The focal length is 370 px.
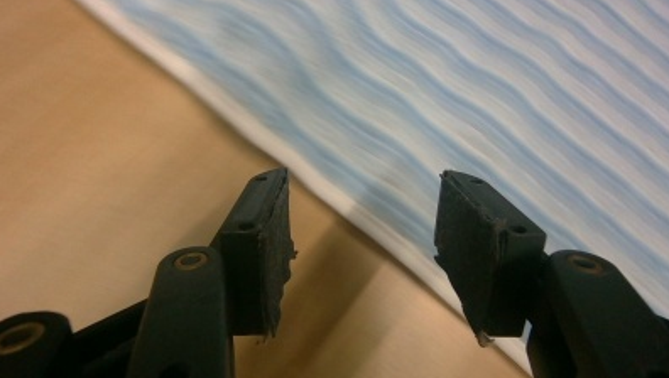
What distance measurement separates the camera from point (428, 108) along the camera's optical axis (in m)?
0.16

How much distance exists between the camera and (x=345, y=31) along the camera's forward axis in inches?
6.48

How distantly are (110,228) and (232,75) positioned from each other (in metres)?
0.08

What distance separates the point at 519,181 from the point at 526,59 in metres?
0.06

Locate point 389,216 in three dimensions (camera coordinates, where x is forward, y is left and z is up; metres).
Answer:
(0.143, -0.021, -0.011)

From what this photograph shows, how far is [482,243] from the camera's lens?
0.08m

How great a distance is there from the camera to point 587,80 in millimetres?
173

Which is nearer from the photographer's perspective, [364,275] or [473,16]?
[364,275]

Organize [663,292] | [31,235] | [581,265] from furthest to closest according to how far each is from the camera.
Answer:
[663,292] > [31,235] > [581,265]

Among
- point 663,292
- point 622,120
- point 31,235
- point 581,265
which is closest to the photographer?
point 581,265

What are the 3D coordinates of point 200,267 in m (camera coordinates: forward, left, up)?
(0.068, 0.025, -0.015)

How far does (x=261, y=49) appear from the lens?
6.18 inches

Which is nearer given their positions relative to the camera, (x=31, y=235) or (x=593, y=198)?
(x=31, y=235)

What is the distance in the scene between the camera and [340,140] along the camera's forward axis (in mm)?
150

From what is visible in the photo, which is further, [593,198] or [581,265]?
[593,198]

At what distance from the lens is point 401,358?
130mm

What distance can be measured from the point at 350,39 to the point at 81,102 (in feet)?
0.37

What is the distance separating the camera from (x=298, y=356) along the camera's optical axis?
4.98 inches

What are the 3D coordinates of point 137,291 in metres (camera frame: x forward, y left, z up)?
(0.126, 0.068, -0.035)

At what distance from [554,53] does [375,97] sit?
0.09m

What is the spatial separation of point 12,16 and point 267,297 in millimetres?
167

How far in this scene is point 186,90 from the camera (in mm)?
148

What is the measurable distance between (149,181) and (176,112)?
0.03 meters
